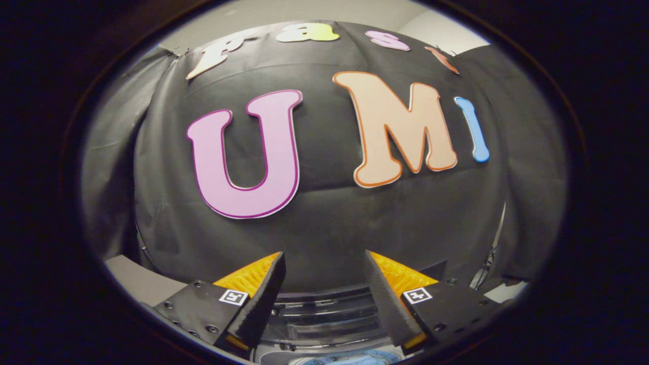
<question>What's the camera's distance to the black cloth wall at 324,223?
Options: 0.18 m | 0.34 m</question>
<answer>0.34 m</answer>
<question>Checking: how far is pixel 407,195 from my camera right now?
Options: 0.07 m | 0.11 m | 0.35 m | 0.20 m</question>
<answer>0.35 m</answer>
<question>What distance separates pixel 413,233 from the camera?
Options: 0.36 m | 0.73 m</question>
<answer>0.36 m</answer>
